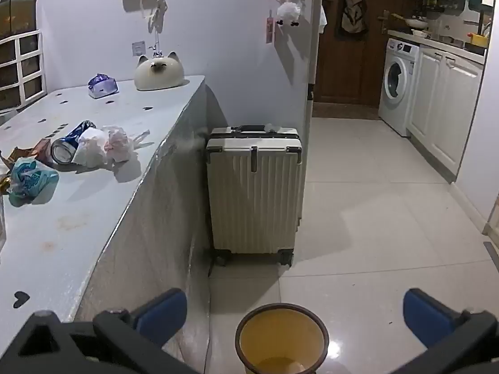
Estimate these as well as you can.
- Along whichever side is longest, how long is the cream suitcase? (Unit: feet)
- 1.7 feet.
- Could you tell me whether the cream suitcase would fit into a gap 0.6 feet wide?
- No.
- Calculate the distance from the washing machine seen at (398, 84) to the cream suitcase seen at (254, 189). (Unit: feet)
- 7.0 feet.
